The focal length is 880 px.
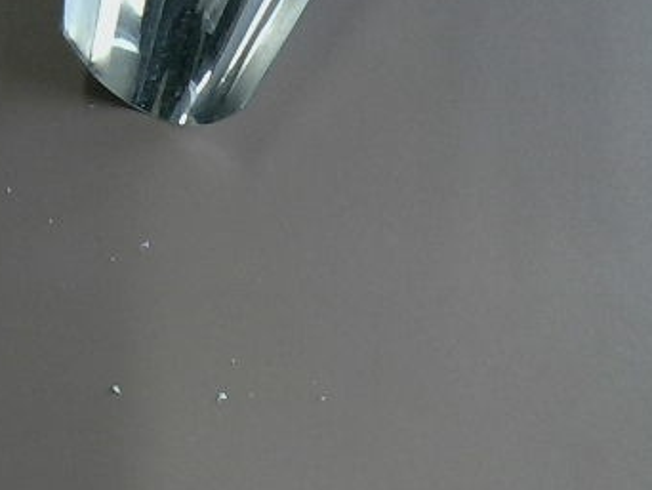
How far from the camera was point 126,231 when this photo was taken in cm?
33.0

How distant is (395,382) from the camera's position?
33.2cm

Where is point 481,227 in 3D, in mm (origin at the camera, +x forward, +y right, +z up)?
(333, 59, 6)

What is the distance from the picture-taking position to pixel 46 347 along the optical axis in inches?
12.95

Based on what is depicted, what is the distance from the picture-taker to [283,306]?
331 millimetres

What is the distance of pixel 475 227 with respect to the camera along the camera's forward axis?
13.12 inches

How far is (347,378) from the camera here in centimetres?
33.1

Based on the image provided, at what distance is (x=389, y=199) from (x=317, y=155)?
0.032m

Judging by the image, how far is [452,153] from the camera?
33.3cm

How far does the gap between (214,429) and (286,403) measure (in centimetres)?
2.9

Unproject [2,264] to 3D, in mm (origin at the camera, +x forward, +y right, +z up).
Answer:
(329, -120, -7)

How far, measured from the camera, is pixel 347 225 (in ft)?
1.090

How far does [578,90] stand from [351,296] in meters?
0.115

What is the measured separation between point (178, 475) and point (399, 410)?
0.287 feet

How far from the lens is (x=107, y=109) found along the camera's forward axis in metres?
0.331

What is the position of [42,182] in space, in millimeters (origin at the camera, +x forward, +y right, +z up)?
(330, -104, 23)

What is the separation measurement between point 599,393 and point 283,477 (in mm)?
126

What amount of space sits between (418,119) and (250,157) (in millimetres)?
64
